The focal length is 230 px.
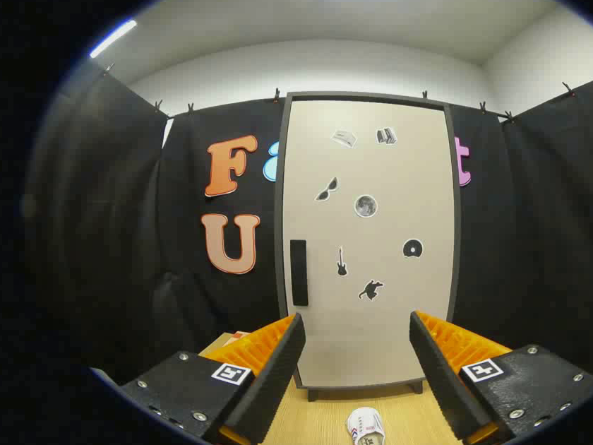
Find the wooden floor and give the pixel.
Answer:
(317, 430)

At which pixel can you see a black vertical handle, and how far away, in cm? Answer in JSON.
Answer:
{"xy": [298, 273], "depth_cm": 42.1}

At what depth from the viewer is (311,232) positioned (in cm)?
43.8

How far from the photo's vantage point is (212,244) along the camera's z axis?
109.5 centimetres

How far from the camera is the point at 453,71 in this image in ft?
3.69

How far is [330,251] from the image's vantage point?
1.417 feet

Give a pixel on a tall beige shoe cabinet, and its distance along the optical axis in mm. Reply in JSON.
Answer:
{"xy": [366, 239], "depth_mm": 421}

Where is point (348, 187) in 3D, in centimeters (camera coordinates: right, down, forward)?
(9.7, -7.7, 42.9)

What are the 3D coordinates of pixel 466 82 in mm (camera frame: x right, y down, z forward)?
(1212, -1298, 1112)

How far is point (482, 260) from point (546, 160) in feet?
2.32

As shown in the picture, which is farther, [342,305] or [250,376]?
[342,305]

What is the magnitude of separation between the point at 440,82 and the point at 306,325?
6.091ft

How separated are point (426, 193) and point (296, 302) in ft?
1.17

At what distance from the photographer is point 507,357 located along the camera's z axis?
47 mm

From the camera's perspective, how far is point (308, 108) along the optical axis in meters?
0.45

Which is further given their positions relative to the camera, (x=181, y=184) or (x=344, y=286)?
(x=181, y=184)

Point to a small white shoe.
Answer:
(365,432)

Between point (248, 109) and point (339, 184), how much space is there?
101.2 cm

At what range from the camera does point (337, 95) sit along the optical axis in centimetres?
43.9

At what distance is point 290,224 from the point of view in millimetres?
445

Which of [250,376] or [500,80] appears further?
[500,80]
